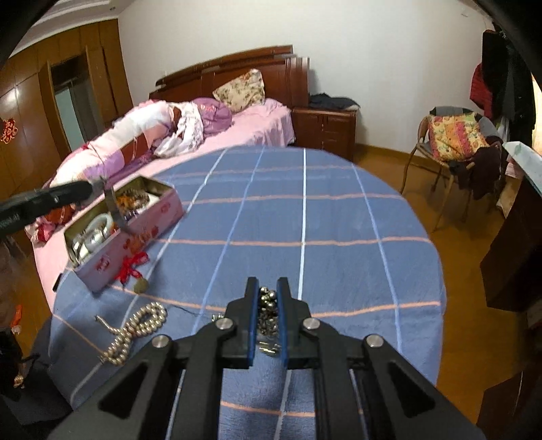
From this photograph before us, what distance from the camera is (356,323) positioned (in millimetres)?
152

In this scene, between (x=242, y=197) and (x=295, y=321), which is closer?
(x=295, y=321)

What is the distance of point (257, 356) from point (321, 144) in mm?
1693

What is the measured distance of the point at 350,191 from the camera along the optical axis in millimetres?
289

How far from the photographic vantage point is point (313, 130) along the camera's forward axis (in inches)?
59.21

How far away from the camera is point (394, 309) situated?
149 millimetres

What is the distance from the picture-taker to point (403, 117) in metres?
1.384

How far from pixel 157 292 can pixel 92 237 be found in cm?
21.3

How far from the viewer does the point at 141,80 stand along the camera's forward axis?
6.549 ft

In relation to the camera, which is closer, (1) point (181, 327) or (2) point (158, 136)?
(1) point (181, 327)

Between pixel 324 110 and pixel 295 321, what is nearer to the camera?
pixel 295 321

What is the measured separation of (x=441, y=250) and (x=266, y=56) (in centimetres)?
201.4

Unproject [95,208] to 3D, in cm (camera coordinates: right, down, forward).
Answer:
(-31.0, -4.3, 29.0)

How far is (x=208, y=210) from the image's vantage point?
0.308 metres

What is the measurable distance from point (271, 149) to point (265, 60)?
1.654 meters

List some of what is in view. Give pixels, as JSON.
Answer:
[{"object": "silver bead necklace", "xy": [268, 305]}, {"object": "watch band", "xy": [113, 206]}]

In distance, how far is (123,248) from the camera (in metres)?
0.234

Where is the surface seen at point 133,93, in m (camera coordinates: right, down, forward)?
(-1.990, -2.112, 2.195)
